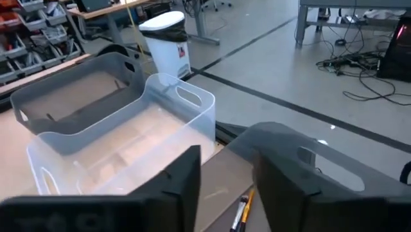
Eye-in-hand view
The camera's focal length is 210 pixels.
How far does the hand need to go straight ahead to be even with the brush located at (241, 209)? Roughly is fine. Approximately 8 cm.
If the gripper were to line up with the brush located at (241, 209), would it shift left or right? Should be right.
